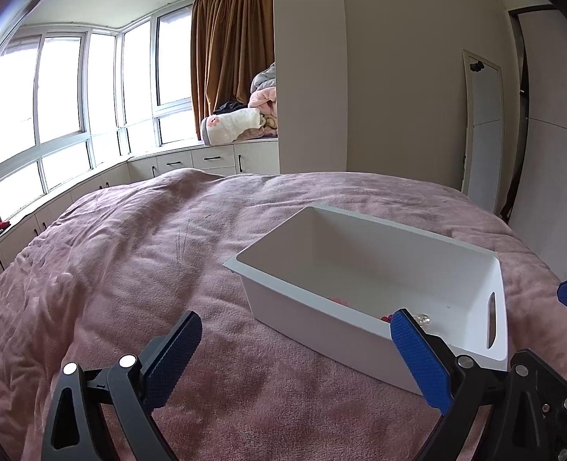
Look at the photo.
How far is pixel (145,337) located from pixel (136,328)? I need it in meters.
approximately 0.021 metres
How much distance lies between pixel (220,419) and pixel (397,392), point to point? I need it in meters.
approximately 0.184 metres
Could you check if pixel (136,328) is closer to the camera than 0.5 metres? True or false?
true
I want to know how far pixel (110,214) is from the camera. I need it in meters.
approximately 0.565 metres
From this vantage point, how far off is pixel (479,267)? I need it in meters.
approximately 0.219 metres
the depth at pixel (271,160)? I need it in meters.
approximately 1.604 metres
How far off is pixel (271,160) from pixel (110,214)? I need it in meters.
approximately 1.204 metres
